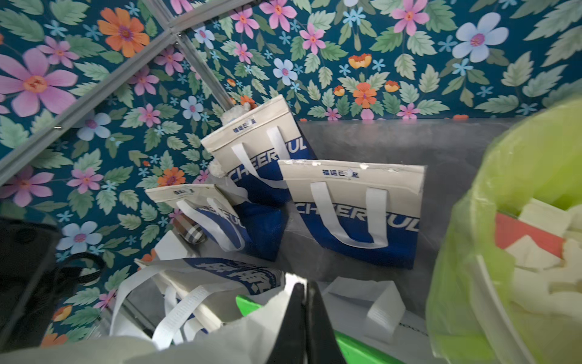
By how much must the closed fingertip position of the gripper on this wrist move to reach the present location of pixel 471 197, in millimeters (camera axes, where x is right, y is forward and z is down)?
(127, 58, -36)

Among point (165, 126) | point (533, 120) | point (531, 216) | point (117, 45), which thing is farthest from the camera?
point (165, 126)

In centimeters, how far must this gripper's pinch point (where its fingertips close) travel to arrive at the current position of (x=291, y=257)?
43.2

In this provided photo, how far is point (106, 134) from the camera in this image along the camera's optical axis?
0.602 meters

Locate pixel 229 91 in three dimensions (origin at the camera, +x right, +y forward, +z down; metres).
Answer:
(-0.297, 0.858, -0.337)

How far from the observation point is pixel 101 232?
61.9cm

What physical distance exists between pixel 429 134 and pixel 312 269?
1.489ft

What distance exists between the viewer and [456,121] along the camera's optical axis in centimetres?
54.9

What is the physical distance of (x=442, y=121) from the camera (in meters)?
0.565

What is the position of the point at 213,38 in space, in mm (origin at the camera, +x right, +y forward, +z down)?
(-291, 681, -434)

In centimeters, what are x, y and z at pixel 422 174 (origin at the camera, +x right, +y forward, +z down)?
(13.2, 22.1, -0.3)

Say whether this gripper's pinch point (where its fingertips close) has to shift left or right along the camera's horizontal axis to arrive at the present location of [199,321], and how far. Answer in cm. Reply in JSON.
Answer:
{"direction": "left", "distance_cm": 12.6}

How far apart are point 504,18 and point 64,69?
3.239 ft

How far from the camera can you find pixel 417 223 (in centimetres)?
27.8

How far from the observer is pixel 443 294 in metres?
0.162

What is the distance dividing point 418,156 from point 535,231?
31.5 cm

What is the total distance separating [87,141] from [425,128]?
3.110ft

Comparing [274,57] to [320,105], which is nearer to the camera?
[274,57]

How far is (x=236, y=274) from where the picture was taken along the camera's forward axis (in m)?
0.345

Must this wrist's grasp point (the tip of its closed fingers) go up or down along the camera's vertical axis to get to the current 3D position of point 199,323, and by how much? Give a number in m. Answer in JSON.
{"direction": "down", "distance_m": 0.117}

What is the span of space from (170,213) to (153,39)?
559 mm

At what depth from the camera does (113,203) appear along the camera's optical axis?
63.4cm

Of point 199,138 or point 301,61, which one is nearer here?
point 301,61

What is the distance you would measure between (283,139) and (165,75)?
0.559 meters

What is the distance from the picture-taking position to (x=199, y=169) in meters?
0.861

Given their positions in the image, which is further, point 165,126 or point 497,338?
point 165,126

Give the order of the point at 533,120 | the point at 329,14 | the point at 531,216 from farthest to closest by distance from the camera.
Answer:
1. the point at 329,14
2. the point at 531,216
3. the point at 533,120
